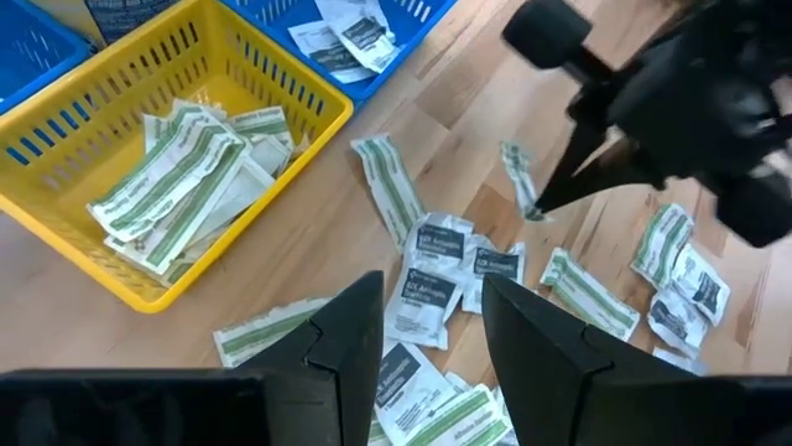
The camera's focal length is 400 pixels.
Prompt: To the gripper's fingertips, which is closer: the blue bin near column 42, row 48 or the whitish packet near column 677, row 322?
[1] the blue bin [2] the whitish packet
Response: 1

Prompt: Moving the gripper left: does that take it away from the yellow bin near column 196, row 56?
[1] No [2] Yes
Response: 1

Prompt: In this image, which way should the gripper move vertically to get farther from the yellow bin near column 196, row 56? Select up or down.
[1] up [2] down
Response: 2

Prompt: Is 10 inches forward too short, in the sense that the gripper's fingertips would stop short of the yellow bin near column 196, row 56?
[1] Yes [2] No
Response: 2

